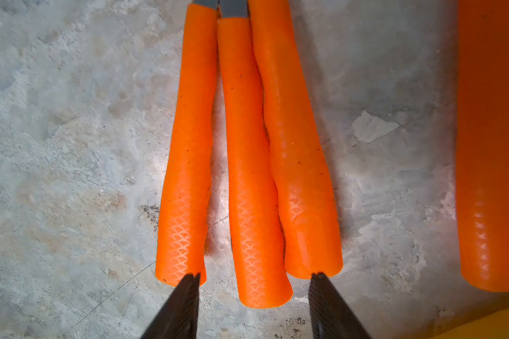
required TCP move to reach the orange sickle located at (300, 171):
Right: 2.3 cm; up: 2.5 cm; forward: 3.8 cm.
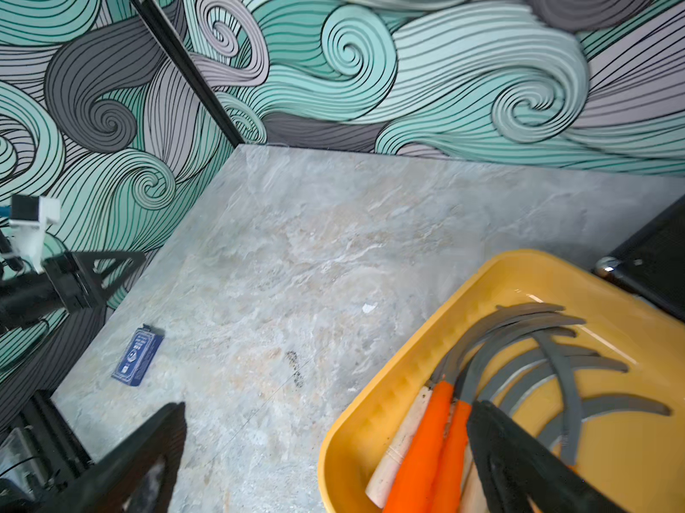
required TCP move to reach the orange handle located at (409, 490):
Right: 8.9 cm; down: 25.0 cm; forward: 10.3 cm.
